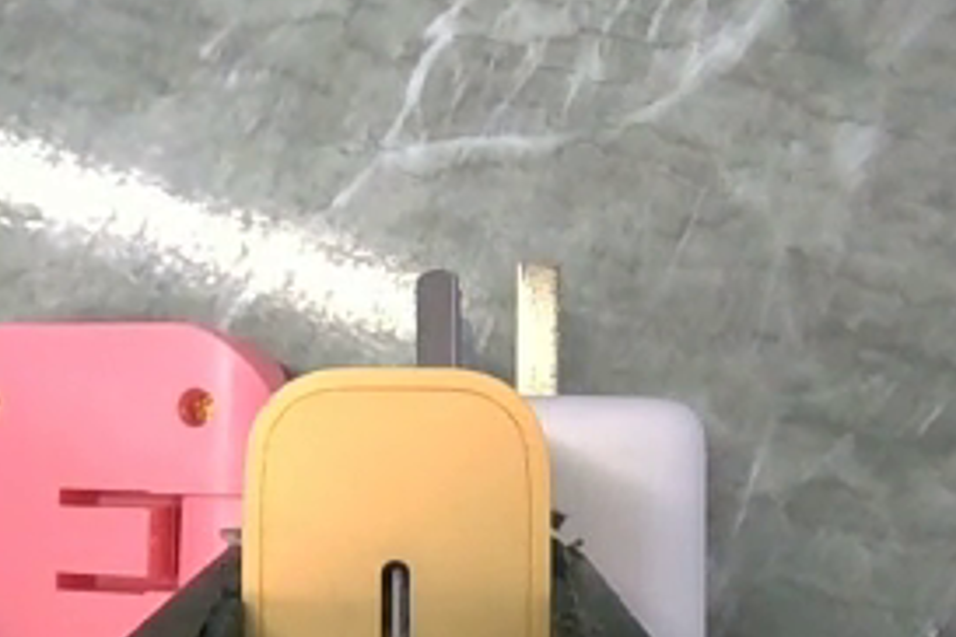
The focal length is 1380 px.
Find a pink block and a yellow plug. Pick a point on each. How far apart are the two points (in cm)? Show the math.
Pink block: pixel (85, 439), depth: about 20.6 cm
Yellow plug: pixel (397, 481), depth: about 12.4 cm
Gap in the image plane: about 5.0 cm
Depth gap = 20.6 - 12.4 = 8.2 cm
Distance = sqrt(gap in the image plane^2 + depth gap^2) = sqrt(5.0^2 + 8.2^2) = 9.6 cm
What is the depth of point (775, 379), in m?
0.225
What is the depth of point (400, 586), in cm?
12.6
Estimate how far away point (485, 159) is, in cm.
22.7
